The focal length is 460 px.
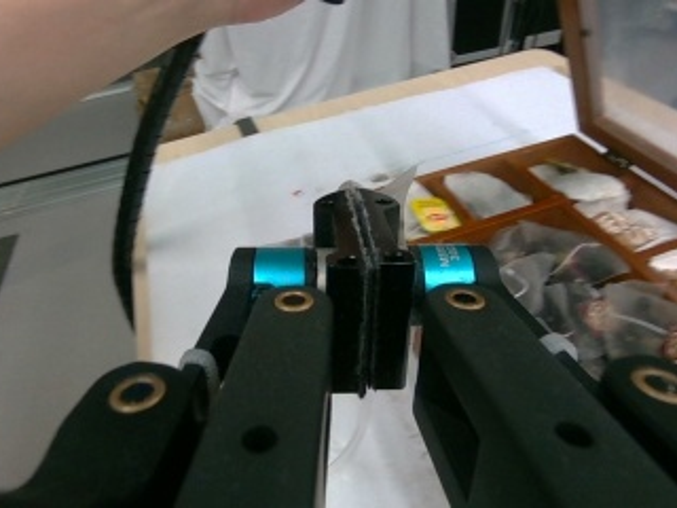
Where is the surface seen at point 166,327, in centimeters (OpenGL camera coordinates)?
(-12.6, -5.4, -33.0)

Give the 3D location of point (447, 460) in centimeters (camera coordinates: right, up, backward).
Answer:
(1.7, -3.3, -7.5)

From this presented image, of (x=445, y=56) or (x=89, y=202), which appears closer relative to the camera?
(x=89, y=202)

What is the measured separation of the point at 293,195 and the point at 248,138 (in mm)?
133

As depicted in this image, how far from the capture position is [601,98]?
32.8cm

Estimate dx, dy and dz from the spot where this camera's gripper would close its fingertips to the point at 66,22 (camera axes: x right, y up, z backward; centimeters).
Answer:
(-13.4, 11.9, -10.1)

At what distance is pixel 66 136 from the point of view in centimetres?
205.2

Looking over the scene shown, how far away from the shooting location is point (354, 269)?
88 millimetres

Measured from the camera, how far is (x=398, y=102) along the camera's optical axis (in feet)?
1.81

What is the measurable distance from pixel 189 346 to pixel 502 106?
1.392ft

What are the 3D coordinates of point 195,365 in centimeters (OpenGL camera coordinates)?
(-2.2, -1.7, -6.9)

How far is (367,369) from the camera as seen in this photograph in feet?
0.33

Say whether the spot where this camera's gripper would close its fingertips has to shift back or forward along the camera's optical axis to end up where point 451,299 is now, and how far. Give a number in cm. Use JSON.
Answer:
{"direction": "back", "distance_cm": 3.4}

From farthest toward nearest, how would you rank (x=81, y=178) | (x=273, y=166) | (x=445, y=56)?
(x=445, y=56), (x=81, y=178), (x=273, y=166)

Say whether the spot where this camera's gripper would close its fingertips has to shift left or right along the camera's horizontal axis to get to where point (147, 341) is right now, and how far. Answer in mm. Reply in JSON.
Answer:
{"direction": "left", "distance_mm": 140}

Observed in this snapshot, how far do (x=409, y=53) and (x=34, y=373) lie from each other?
1.68 metres

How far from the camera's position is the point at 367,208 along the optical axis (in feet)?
0.36

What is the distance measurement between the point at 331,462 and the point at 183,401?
0.709 ft

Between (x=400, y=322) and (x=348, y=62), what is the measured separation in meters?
1.82

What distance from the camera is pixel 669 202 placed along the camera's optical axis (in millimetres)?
311

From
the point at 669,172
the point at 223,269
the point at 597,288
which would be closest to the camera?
the point at 597,288

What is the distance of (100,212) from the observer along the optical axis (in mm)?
1600

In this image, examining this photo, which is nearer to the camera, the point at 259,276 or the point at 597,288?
the point at 259,276

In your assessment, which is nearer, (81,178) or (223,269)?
(223,269)

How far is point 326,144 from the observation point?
497mm

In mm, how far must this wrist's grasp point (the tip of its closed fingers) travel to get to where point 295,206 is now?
317

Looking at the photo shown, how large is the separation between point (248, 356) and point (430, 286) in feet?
0.14
